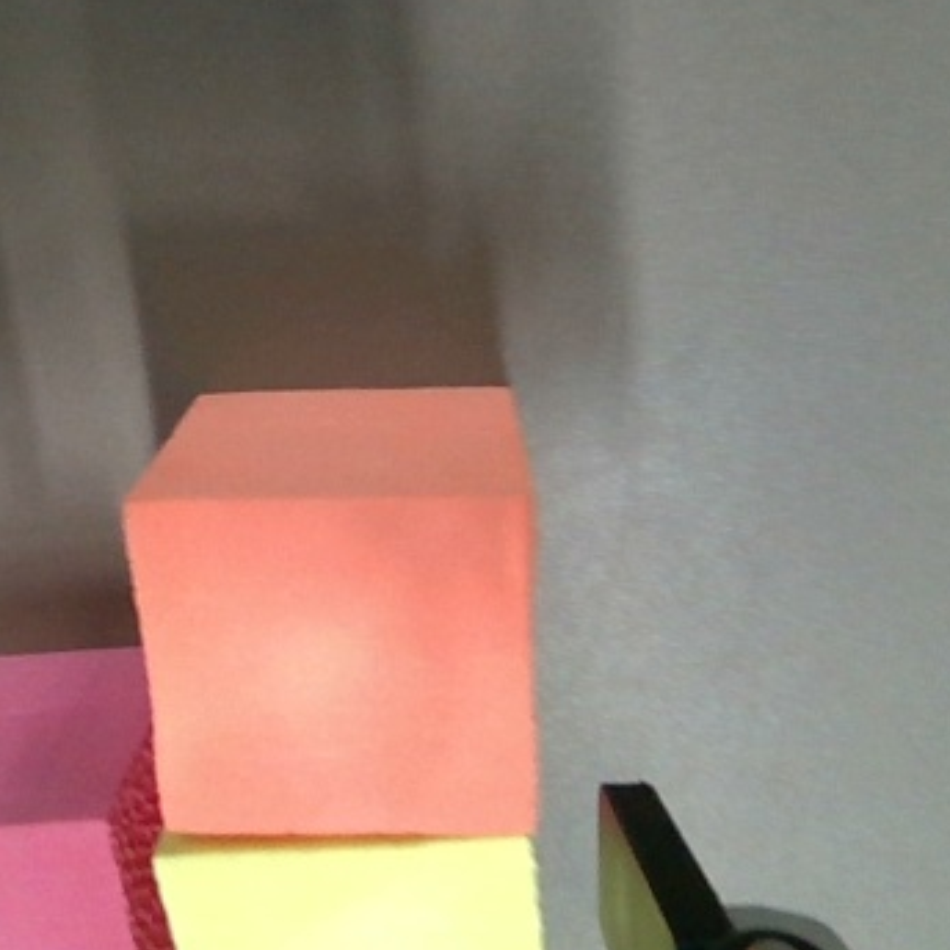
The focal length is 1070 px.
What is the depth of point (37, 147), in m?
0.204
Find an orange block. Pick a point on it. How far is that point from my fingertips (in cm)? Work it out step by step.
Where the fingertips would meet: at (287, 799), depth ≈ 16.4 cm
Orange block: at (330, 542), depth ≈ 15.6 cm
Forward = object depth − fingertip depth = 15.6 − 16.4 = -0.8 cm
Right of the fingertips ≈ 0.7 cm
Down from the fingertips ≈ -4.0 cm
Total distance = √(forward² + right² + down²) = √((-0.8)² + 0.7² + (-4.0)²) = 4.1 cm
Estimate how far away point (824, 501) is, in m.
0.212
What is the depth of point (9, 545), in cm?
23.0
